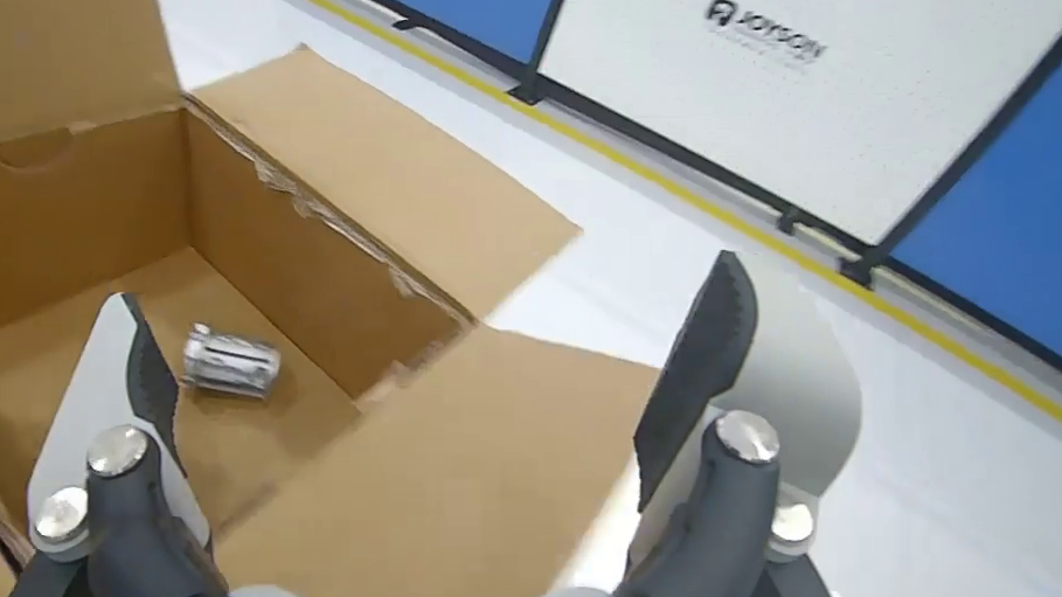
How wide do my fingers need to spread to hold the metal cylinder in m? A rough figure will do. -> 0.04
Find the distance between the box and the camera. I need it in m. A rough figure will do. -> 0.38
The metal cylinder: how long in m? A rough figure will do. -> 0.07
